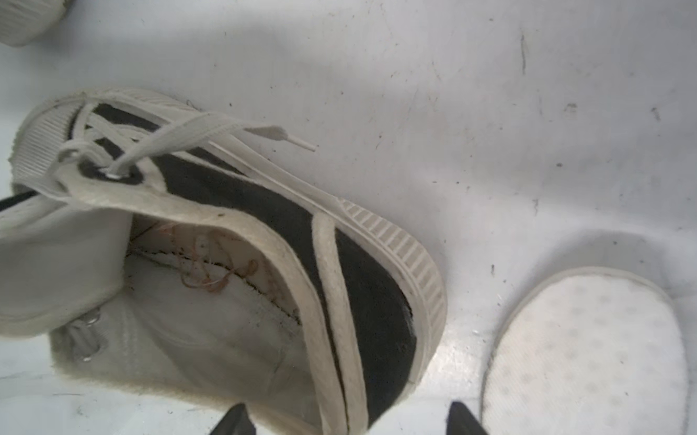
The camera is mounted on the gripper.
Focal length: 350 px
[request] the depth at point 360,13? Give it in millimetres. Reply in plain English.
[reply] That's 159 mm.
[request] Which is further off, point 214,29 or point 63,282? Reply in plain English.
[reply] Point 214,29 sits farther back.
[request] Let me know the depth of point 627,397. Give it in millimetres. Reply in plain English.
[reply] Looks like 147 mm.
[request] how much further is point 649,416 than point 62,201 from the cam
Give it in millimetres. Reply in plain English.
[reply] By about 21 mm.
